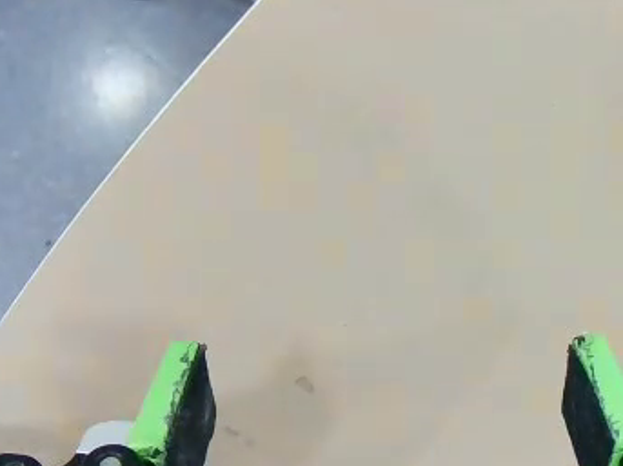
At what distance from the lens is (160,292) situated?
42.3cm

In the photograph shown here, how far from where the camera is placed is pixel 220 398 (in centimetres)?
42.0

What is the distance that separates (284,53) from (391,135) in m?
0.09

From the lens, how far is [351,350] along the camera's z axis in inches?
16.76

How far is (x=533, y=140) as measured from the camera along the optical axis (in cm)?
44.3

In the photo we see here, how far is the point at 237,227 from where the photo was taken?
1.407 ft

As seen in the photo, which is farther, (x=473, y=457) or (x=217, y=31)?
(x=217, y=31)

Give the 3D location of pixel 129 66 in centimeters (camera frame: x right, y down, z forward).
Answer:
(-39.2, -34.4, 133.4)

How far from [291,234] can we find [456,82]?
0.16 m

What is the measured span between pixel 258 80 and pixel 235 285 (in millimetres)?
138

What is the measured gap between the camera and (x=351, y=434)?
421mm

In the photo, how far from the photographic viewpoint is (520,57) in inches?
17.62

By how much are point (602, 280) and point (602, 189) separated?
6.6 centimetres

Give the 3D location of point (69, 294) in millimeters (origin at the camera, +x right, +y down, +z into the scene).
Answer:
(-162, 43, 420)

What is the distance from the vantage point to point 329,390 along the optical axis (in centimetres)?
42.3

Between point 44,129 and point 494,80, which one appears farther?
point 44,129

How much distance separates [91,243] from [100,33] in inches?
41.63

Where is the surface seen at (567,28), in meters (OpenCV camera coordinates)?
(0.191, -0.153, 0.451)

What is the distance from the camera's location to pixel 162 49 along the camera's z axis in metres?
1.34

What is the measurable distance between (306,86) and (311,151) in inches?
1.78

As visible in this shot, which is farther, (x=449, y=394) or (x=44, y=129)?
(x=44, y=129)
